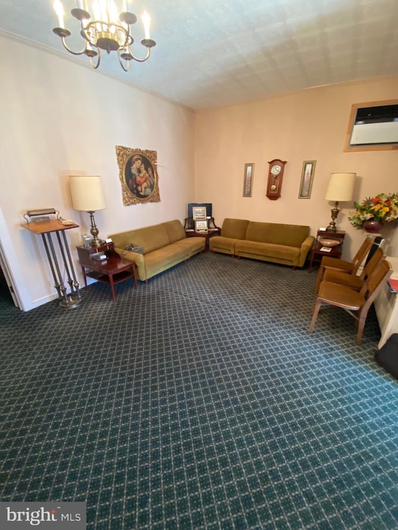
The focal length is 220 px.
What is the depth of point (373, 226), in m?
3.328
